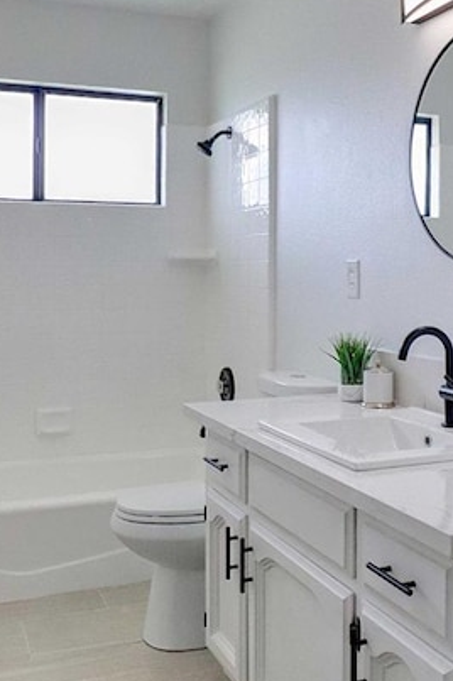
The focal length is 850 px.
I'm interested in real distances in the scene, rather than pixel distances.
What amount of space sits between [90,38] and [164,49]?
0.39 m

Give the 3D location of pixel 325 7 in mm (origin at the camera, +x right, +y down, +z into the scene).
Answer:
(372, -1251, 3081)

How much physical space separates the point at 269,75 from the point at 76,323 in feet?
5.16

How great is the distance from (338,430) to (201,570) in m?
0.89

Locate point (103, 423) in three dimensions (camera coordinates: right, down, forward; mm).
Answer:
(-619, 412, 4369)

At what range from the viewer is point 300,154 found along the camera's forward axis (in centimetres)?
331

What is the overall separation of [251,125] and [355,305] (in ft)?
4.14

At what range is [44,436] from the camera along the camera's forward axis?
168 inches

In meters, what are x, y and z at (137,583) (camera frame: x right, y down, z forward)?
(-0.37, 1.01, 3.65)

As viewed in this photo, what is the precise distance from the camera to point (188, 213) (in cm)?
446

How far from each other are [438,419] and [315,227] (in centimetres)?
110

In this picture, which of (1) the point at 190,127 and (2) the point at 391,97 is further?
(1) the point at 190,127

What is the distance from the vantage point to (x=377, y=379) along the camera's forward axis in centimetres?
263

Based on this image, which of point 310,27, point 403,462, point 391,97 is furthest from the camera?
point 310,27

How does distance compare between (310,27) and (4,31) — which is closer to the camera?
(310,27)

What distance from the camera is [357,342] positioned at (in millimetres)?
2781

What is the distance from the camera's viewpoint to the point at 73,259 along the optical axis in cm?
426

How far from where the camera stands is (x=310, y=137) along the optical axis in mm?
3227

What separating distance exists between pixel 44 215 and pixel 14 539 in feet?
5.24

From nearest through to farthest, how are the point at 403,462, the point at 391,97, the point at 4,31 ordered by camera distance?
the point at 403,462 < the point at 391,97 < the point at 4,31

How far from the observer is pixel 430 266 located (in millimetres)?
2488

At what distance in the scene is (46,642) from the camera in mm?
3065

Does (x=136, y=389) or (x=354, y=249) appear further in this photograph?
(x=136, y=389)
